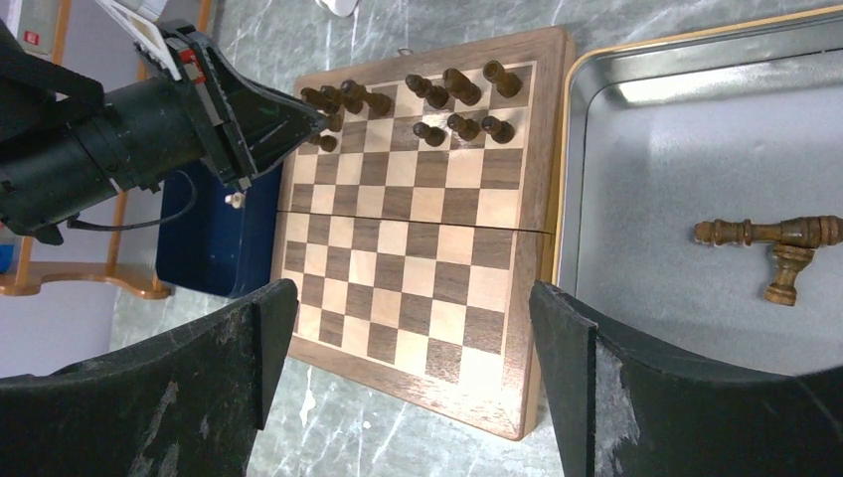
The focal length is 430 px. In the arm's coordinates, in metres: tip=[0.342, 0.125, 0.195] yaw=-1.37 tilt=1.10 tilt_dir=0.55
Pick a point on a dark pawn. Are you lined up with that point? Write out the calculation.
Dark pawn: pixel (499, 128)
Spot straight below the gripper: (570, 290)
Offset right in the image ~ -0.031 m
Offset up in the image ~ 0.110 m
Image right, in the arm's axes = (cos(yaw), sin(yaw)) = (cos(-1.37), sin(-1.37)) = (0.199, -0.980)
Image up, in the arm's axes = (-sin(yaw), cos(yaw)) = (0.980, 0.199)
Move = offset right * image right + offset up * image up = -0.031 * (0.199, -0.980) + 0.110 * (0.980, 0.199) = (0.102, 0.052) m
Target = tip + move = (0.342, 0.125) + (0.102, 0.052) = (0.444, 0.177) m
Distance to move = sqrt(0.102**2 + 0.052**2) = 0.114 m
Lined up (within 0.02 m)? 0.114 >= 0.02, so no
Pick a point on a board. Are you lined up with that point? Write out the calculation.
Board: pixel (417, 223)
Spot straight below the gripper: (570, 290)
Offset right in the image ~ -0.114 m
Offset up in the image ~ 0.054 m
Image right, in the arm's axes = (cos(yaw), sin(yaw)) = (cos(-1.37), sin(-1.37)) = (0.199, -0.980)
Image up, in the arm's axes = (-sin(yaw), cos(yaw)) = (0.980, 0.199)
Move = offset right * image right + offset up * image up = -0.114 * (0.199, -0.980) + 0.054 * (0.980, 0.199) = (0.030, 0.122) m
Target = tip + move = (0.342, 0.125) + (0.030, 0.122) = (0.372, 0.247) m
Distance to move = sqrt(0.030**2 + 0.122**2) = 0.126 m
Lined up (within 0.02 m)? 0.126 >= 0.02, so no
